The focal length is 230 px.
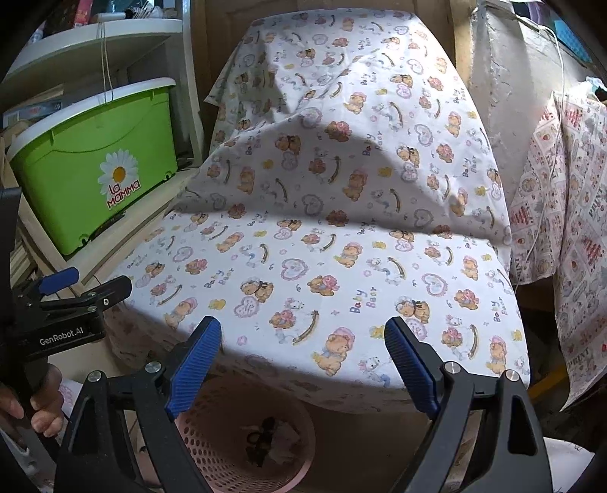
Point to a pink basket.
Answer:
[213, 448]

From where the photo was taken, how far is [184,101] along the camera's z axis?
44.6cm

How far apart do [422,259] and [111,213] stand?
582 millimetres

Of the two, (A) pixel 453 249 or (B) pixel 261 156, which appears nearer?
(A) pixel 453 249

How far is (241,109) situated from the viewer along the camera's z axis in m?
0.42

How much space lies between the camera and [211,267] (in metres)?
0.28

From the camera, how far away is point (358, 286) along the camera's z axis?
9.64 inches

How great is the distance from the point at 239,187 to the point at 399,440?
2.116ft

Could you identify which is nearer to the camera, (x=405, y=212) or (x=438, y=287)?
(x=438, y=287)

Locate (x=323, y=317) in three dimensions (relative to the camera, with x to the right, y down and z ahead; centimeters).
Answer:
(2.0, 6.0, 21.7)

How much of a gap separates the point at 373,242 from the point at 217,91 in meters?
0.50

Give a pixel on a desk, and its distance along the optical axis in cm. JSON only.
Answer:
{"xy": [342, 265], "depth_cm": 27.1}

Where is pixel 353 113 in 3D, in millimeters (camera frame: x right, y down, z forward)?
(67, -190, 266)

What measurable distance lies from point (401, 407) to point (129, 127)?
2.131ft

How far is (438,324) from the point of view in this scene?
196 mm

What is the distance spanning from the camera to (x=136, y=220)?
15.47 inches

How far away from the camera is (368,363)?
175 millimetres

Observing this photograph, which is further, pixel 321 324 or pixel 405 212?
pixel 405 212

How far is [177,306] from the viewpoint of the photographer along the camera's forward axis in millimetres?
232
